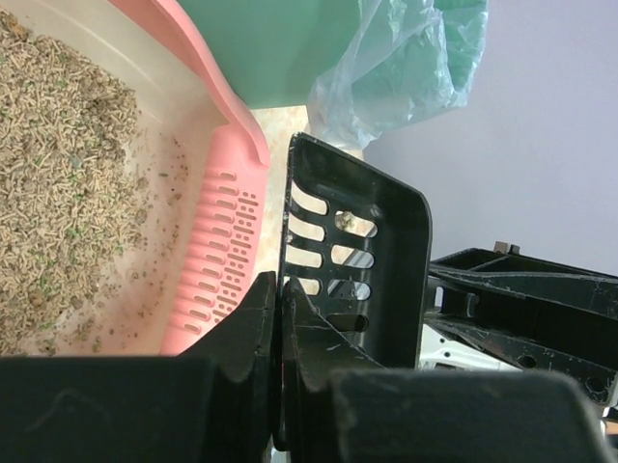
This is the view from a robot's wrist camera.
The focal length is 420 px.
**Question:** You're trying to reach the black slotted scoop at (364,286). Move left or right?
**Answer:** Right

